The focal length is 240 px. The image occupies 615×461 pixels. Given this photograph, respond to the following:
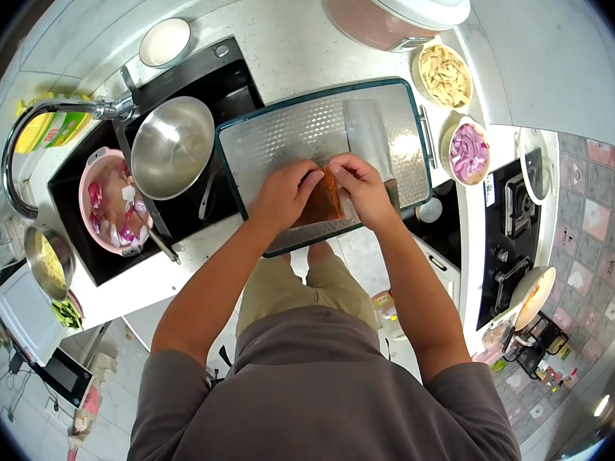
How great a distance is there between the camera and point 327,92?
397 mm

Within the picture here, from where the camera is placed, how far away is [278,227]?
0.355 metres

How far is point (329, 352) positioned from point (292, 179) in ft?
0.833

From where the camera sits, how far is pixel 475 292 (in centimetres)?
69.2

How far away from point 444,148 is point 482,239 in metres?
0.352

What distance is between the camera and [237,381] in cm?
24.0

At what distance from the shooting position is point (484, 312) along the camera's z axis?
3.240 ft

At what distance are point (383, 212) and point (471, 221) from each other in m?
0.449

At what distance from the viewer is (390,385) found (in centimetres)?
24.1

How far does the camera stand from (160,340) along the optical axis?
23.7cm

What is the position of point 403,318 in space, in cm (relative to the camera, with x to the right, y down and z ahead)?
(15.7, 14.4, 34.3)

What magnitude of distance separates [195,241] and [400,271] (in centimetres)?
42.6

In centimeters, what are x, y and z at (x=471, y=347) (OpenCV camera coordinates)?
(80.6, 57.6, 84.6)

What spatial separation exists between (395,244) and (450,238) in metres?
1.100

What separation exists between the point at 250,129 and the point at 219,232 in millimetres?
224

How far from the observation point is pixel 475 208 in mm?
564

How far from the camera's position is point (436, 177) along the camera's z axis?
51.4cm

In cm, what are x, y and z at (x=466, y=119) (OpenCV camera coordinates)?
(37.1, -25.9, 41.4)
